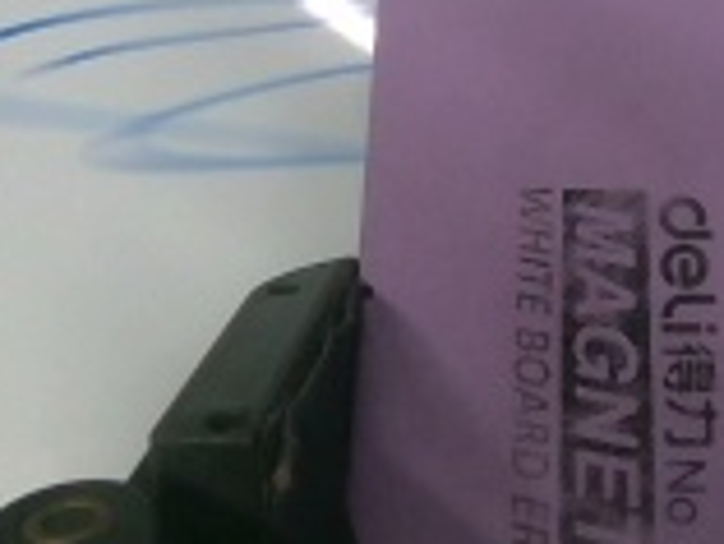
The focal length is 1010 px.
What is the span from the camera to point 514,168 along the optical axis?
0.297ft

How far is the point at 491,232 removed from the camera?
0.089 meters

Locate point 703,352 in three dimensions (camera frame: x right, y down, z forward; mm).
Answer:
(29, 7, 82)

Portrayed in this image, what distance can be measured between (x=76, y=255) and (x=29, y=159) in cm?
1.7

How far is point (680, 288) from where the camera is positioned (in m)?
0.084

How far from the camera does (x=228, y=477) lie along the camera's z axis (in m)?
0.069

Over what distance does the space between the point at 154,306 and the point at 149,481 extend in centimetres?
6.9

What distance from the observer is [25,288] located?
143 mm

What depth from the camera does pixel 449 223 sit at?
0.295 ft

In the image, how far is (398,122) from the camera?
94 millimetres

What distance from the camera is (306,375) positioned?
0.256 feet

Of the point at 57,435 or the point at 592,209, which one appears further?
the point at 57,435

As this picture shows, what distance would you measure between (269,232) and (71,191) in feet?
0.096

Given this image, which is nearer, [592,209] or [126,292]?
[592,209]

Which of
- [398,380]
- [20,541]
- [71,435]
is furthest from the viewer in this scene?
[71,435]

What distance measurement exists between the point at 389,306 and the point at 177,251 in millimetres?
58

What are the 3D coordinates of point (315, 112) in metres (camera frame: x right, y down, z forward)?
(-0.006, -0.022, 0.144)

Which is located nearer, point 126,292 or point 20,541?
point 20,541

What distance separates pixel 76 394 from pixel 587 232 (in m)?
0.077

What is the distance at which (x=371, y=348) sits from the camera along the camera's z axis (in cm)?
8.8

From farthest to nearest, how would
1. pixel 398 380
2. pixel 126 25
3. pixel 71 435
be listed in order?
pixel 126 25 > pixel 71 435 > pixel 398 380

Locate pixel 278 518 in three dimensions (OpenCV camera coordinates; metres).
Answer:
(-0.005, 0.017, 0.070)

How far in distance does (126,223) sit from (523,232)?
0.235 ft
